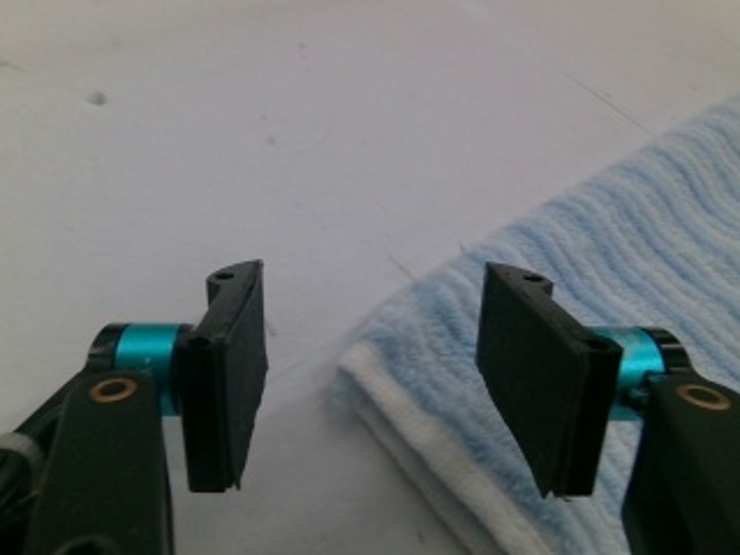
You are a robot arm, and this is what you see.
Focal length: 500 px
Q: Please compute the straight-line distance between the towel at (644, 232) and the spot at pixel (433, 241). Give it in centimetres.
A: I'd say 7.4 centimetres.
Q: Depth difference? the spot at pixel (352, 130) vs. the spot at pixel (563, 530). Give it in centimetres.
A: 8.6 centimetres behind.
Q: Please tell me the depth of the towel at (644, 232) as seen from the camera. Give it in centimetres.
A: 17.5 centimetres from the camera.
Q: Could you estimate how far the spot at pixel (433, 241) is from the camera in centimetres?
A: Around 15.5 centimetres.
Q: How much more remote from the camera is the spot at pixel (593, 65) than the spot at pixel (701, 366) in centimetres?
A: Roughly 11.1 centimetres farther from the camera.
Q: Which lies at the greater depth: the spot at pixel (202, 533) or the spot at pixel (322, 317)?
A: It's the spot at pixel (322, 317).
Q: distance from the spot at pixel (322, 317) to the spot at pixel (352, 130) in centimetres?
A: Roughly 8.0 centimetres in a straight line.
